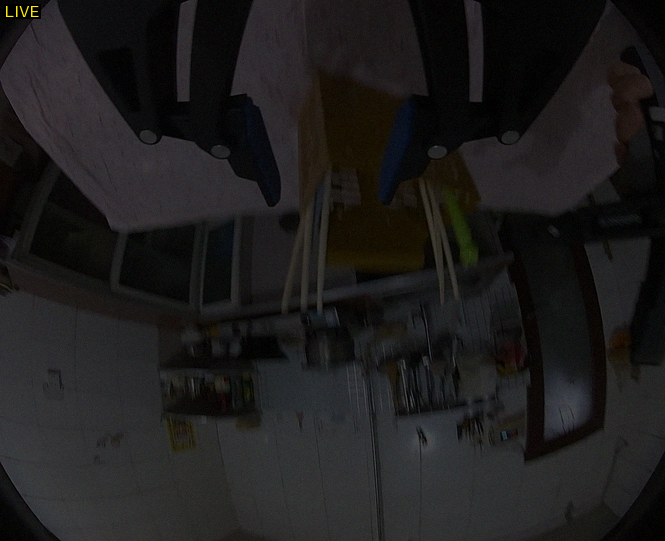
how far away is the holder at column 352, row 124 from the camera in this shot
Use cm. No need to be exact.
17
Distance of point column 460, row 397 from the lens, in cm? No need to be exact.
107
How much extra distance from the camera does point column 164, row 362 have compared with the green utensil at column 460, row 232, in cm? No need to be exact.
126
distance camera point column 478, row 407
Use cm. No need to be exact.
103
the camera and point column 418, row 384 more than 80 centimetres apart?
Yes
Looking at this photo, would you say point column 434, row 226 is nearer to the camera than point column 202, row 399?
Yes
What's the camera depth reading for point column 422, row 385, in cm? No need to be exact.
120
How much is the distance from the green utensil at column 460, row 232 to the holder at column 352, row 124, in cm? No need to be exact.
14
